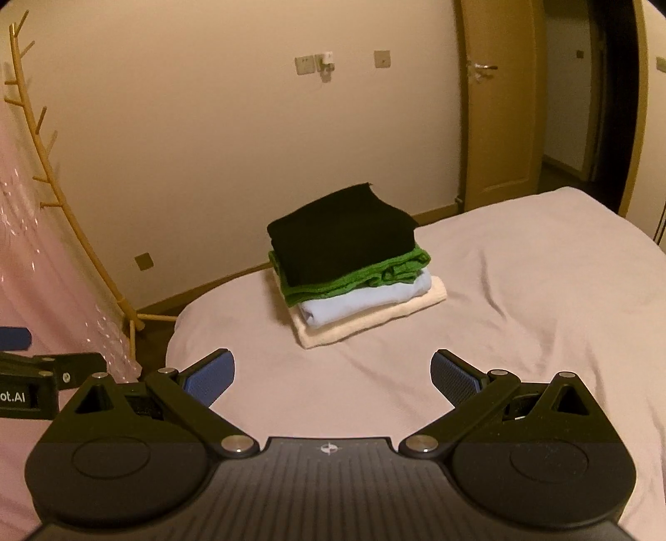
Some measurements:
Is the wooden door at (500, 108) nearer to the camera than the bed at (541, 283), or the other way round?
bed
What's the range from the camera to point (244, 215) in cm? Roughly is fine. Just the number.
155
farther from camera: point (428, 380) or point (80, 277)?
point (80, 277)
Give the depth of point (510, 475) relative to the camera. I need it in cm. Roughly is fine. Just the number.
4
